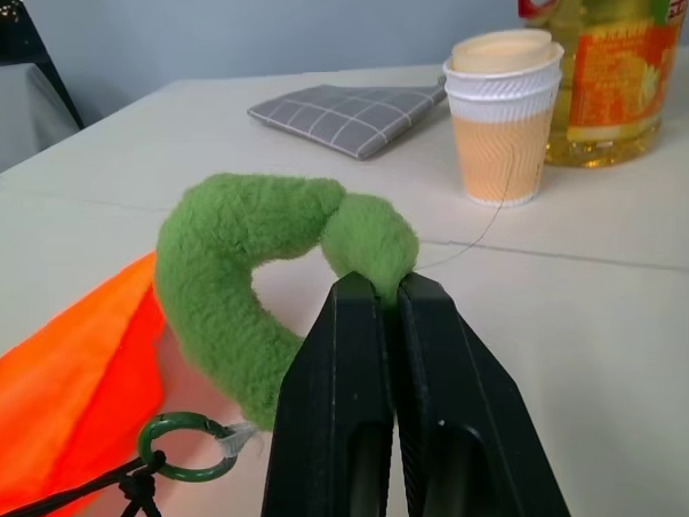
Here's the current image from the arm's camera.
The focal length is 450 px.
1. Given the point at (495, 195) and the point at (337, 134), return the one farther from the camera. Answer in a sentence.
The point at (337, 134) sits farther back.
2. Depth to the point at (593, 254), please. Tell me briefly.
Roughly 26.1cm from the viewpoint.
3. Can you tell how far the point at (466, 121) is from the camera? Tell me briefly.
29.5cm.
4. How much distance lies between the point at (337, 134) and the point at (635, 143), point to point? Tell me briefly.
Estimated: 24.1cm.
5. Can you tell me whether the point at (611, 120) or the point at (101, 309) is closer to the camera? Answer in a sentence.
The closer one is the point at (101, 309).
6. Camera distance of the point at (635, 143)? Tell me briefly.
Somewhere near 32.4cm.
